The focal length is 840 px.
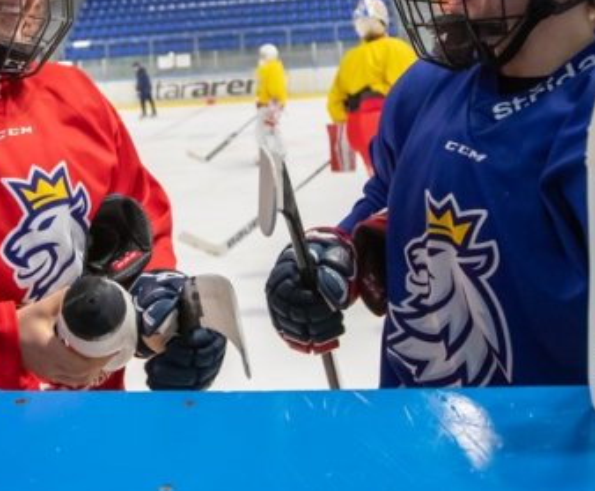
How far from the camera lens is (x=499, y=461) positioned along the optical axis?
22.5 inches

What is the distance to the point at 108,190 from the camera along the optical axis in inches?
53.9

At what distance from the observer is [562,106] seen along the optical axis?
0.96m

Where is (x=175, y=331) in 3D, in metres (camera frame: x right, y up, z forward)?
(-0.17, -0.12, 1.15)

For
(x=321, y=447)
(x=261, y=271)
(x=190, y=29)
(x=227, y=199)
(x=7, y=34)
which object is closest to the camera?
(x=321, y=447)

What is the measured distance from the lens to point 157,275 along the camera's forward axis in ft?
3.88

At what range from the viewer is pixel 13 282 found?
1157 millimetres

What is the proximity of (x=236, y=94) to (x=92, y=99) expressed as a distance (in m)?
11.2

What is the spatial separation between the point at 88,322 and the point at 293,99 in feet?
35.5

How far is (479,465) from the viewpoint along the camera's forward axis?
1.86 ft

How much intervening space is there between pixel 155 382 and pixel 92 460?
72 cm

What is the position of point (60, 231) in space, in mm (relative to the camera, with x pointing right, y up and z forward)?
(-351, 21, 1220)

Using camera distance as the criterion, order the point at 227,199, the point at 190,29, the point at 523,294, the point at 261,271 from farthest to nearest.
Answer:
the point at 190,29 > the point at 227,199 > the point at 261,271 > the point at 523,294

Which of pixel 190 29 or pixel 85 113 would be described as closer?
pixel 85 113

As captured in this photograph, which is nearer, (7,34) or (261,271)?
(7,34)

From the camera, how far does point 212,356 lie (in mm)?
1293

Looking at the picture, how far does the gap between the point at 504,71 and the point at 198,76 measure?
1202 centimetres

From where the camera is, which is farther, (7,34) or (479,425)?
(7,34)

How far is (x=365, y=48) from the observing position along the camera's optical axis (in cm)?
513

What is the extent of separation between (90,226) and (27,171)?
0.44 feet

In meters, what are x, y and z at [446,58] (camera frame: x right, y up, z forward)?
(0.18, 0.23, 1.07)

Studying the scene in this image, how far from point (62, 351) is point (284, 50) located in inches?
469

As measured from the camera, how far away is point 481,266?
102 centimetres
